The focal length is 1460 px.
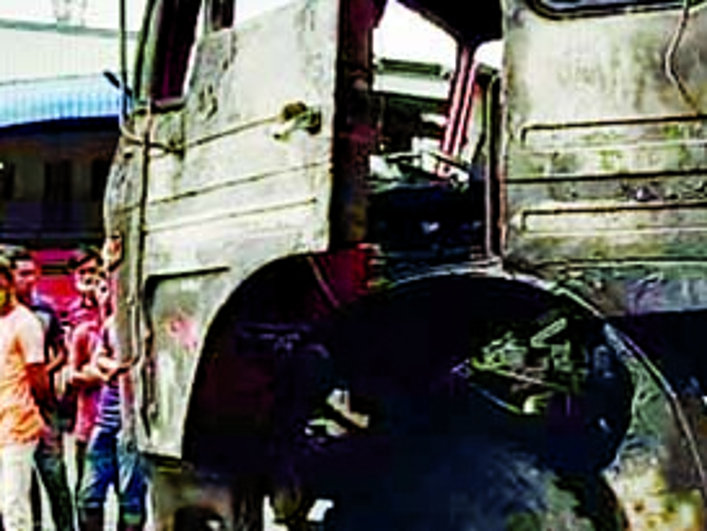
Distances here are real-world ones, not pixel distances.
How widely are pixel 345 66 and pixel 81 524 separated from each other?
4.59 m

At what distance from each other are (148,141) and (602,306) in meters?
1.65

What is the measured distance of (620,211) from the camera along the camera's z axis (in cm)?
367

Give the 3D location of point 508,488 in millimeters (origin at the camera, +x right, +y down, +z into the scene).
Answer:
(415, 596, 3881)

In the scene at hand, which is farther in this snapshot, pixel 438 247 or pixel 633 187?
pixel 438 247

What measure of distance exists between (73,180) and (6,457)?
20.8 meters

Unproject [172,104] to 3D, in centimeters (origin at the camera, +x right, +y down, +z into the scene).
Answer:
(-56, -49, 453)

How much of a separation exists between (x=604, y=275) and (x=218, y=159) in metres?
1.22

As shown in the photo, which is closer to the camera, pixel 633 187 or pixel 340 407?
pixel 633 187

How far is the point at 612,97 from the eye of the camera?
12.1ft

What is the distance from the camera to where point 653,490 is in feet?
11.6

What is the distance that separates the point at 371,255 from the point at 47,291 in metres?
6.11

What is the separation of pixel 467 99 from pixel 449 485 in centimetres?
183

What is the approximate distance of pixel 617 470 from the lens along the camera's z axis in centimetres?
361

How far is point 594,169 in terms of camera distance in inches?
146

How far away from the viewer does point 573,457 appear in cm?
402

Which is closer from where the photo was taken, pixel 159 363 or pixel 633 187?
pixel 633 187

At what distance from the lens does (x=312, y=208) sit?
12.4ft

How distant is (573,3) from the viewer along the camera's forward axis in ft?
12.5

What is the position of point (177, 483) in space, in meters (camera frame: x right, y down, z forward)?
(-0.53, 0.65, 4.36)

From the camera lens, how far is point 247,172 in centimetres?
409
